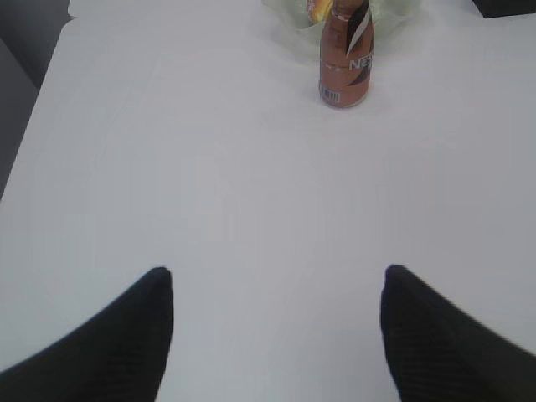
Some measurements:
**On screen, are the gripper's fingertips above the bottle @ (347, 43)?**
no

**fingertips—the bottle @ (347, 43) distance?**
34.9 centimeters

